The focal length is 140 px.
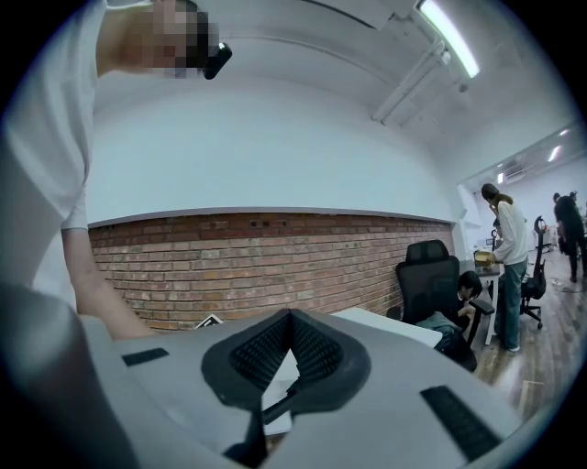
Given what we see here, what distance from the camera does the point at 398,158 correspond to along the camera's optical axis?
1.198m

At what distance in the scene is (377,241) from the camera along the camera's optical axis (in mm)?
1030

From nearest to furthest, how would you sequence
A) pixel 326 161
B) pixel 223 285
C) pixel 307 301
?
pixel 223 285
pixel 307 301
pixel 326 161

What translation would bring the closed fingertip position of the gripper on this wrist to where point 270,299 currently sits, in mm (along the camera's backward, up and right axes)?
(-644, -301, -128)

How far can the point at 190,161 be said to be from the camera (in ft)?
2.140

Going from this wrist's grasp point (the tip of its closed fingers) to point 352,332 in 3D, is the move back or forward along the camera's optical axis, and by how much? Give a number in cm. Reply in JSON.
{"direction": "back", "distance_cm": 3.5}

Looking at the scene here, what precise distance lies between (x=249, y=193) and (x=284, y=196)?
196 mm

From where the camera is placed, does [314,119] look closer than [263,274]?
No

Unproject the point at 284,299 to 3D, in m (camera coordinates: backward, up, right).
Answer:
(-0.772, -0.362, -0.052)

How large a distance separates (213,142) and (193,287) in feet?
2.912

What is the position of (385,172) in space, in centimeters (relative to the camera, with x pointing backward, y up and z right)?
(-106.0, 59.0, 83.6)

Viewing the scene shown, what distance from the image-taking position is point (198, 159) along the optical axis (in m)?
0.667

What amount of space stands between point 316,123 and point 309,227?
0.905 m

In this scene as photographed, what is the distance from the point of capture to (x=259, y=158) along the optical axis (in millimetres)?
763

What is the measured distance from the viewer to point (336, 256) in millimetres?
909

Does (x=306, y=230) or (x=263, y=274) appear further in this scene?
(x=306, y=230)

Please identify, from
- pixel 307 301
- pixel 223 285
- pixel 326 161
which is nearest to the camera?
pixel 223 285

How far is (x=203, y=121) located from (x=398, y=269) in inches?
73.46

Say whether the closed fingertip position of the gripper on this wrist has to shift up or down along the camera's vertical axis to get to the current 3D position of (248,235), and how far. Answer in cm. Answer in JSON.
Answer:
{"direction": "up", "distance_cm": 6.2}

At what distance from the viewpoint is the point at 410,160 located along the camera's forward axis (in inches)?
50.62

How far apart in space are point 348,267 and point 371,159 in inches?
37.72

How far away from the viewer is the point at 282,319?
9.7cm

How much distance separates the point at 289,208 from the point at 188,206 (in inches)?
21.50

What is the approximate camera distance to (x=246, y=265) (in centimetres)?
75.7

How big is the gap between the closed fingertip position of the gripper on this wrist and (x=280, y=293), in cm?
72.4

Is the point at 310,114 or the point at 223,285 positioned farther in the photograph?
the point at 310,114

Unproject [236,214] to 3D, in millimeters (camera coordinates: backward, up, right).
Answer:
(-795, 136, -346)
